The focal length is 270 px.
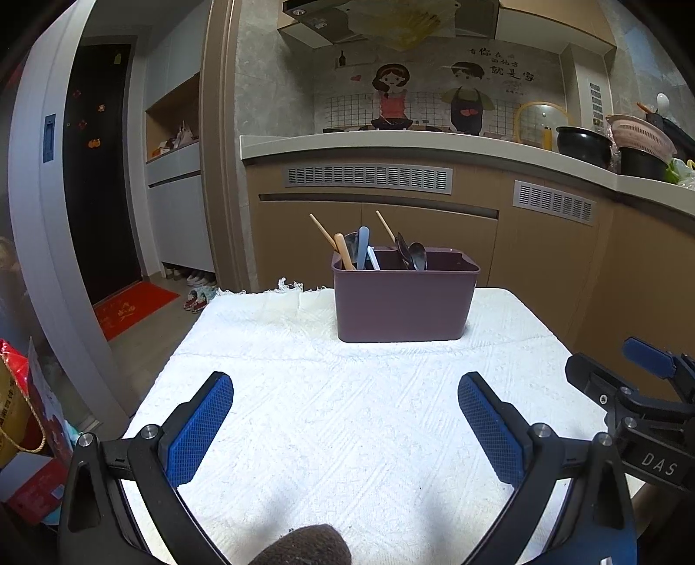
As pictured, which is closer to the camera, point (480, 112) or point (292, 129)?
point (480, 112)

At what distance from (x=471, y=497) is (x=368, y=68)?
5.447 feet

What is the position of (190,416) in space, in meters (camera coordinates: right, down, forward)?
(-0.053, 0.041, 0.073)

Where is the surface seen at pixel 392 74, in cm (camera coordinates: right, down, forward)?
(24.4, -115.9, 102.8)

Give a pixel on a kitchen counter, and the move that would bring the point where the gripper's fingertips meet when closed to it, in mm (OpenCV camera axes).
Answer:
(435, 146), offset (256, -464, 523)

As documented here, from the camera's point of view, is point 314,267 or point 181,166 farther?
point 181,166

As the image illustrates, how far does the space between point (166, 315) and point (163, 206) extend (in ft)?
2.770

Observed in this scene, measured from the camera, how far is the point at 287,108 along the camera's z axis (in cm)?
108.0

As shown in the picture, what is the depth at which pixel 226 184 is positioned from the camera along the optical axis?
2.968ft

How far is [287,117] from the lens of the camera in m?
1.107

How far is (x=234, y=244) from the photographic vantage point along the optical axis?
40.28 inches

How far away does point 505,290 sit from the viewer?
0.485m

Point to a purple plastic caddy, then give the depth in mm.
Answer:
[404,300], 325 mm

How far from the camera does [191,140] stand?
1490 mm

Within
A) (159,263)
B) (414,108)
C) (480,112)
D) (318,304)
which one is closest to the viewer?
(318,304)

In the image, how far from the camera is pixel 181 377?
28.5 cm

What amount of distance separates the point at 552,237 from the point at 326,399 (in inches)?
31.50

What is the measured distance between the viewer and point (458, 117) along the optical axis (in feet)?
3.335

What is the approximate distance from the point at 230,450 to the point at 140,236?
2.254 metres

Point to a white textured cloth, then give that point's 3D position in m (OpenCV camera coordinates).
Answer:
[348, 417], at (0.002, 0.122, 0.248)
